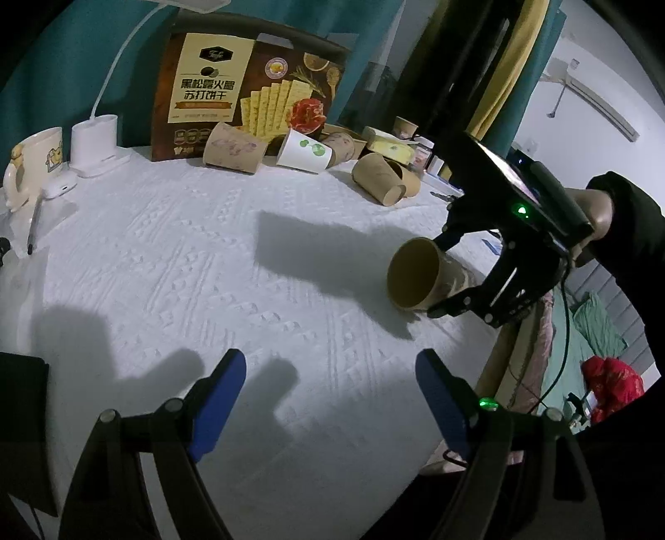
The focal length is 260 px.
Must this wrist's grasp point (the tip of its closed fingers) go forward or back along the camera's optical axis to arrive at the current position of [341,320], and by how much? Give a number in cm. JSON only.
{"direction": "forward", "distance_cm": 8.4}

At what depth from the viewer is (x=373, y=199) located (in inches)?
16.94

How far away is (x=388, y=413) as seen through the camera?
166 millimetres

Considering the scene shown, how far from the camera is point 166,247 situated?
198 mm

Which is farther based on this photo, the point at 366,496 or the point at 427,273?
the point at 427,273

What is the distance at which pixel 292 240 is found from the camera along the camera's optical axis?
0.27 meters

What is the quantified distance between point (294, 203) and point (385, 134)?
0.40m

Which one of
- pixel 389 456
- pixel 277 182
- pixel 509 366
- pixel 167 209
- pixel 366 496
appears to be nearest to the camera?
pixel 366 496

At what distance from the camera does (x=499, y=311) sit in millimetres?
166

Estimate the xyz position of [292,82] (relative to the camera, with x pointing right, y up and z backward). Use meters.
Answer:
(-0.064, 0.345, -0.337)

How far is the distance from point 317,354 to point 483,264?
397 mm

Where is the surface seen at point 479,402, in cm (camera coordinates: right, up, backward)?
(5.2, -4.2, -7.1)

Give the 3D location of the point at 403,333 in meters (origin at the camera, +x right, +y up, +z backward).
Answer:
(0.069, -0.047, -0.228)

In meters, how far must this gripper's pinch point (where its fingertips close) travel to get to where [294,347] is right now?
0.06

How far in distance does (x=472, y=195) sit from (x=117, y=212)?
0.33 meters

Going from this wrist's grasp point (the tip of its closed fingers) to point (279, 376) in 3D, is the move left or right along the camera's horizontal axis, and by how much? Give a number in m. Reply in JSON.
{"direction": "left", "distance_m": 0.033}

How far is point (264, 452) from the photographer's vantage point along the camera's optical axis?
0.397 ft

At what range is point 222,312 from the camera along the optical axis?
0.18 m

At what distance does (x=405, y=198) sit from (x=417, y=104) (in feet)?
3.14

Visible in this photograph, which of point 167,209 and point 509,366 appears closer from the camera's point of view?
point 167,209

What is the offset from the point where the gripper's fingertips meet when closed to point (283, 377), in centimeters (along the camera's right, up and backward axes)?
(-3.1, -2.8, -3.0)

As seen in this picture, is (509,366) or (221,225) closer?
(221,225)

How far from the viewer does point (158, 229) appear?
209 mm

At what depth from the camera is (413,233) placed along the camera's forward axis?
1.287ft

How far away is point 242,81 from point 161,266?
31.8cm

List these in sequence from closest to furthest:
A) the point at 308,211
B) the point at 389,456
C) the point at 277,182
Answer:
the point at 389,456
the point at 308,211
the point at 277,182

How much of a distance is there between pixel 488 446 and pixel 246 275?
0.674 ft
